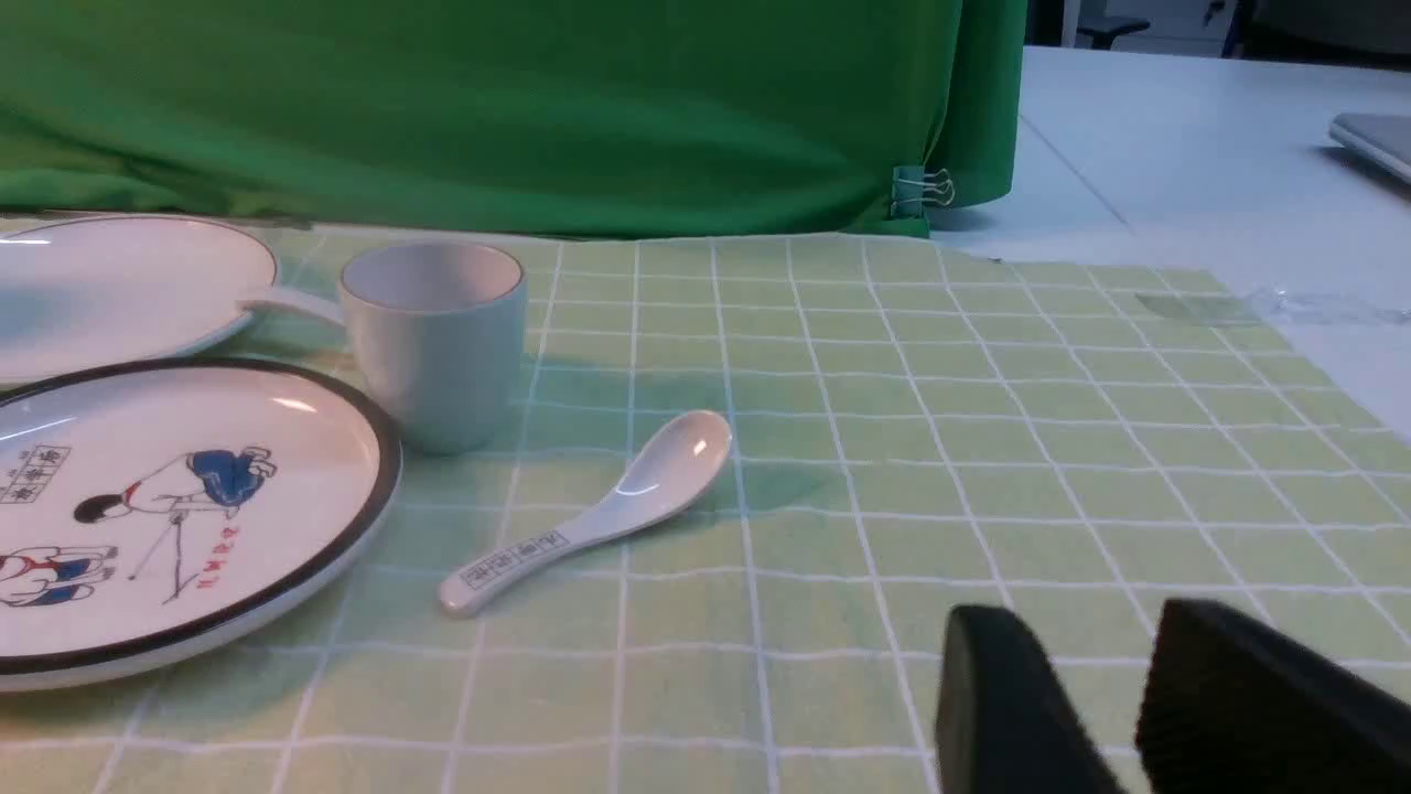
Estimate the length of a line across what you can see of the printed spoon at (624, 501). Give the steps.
Real size ~ 13.1 cm
Opposite edges: (464, 615), (730, 428)
Size in the image = sqrt((730 - 464)**2 + (615 - 428)**2) = 325 px
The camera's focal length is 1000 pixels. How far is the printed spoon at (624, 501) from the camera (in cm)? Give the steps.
Depth = focal length * real size / size in the image = 1000 * 13.1 / 325 = 40.3 cm
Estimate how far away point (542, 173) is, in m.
0.637
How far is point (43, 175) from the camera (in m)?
0.617
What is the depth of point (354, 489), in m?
0.390
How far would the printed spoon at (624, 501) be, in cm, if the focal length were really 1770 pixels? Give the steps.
Depth = focal length * real size / size in the image = 1770 * 13.1 / 325 = 71.3 cm
